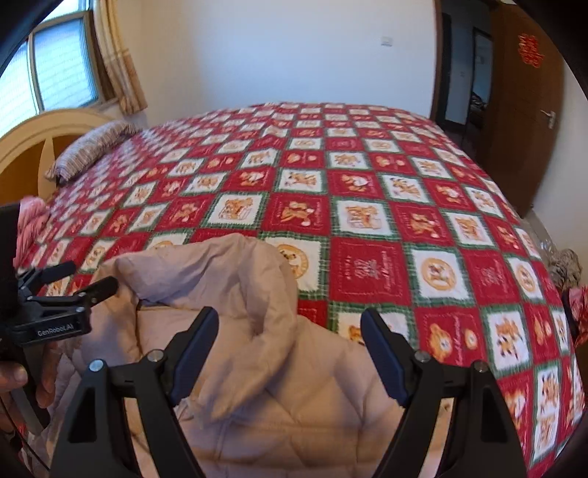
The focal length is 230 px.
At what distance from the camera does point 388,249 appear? 26.8 centimetres
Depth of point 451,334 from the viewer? 18.3 centimetres
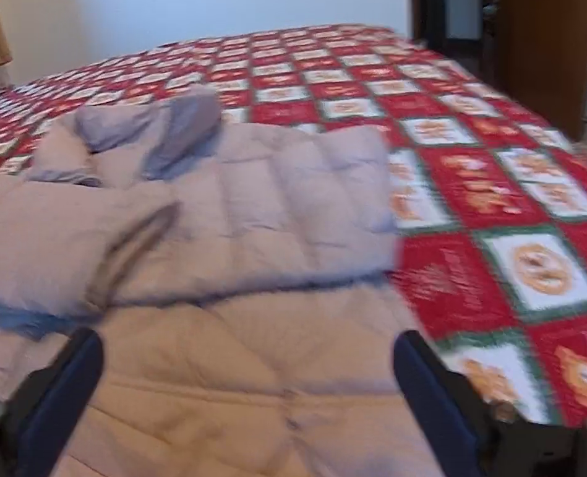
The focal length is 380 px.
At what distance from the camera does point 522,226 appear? 29.1 centimetres
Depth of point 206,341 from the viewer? 20.2 centimetres
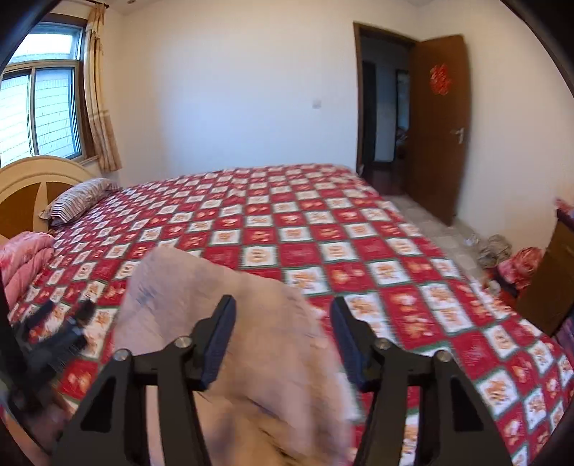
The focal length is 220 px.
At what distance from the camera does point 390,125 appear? 325.6 centimetres
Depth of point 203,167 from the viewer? 201.4 centimetres
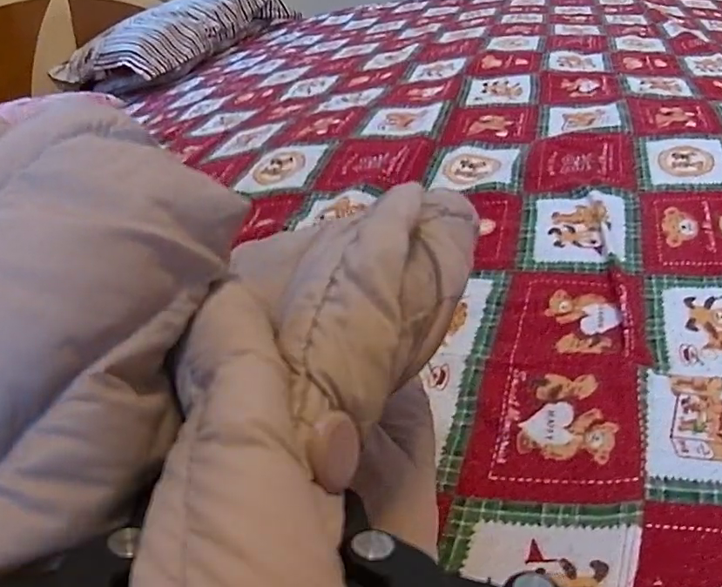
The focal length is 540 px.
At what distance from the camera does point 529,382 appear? 26.2 centimetres
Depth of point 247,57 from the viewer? 108.1 centimetres
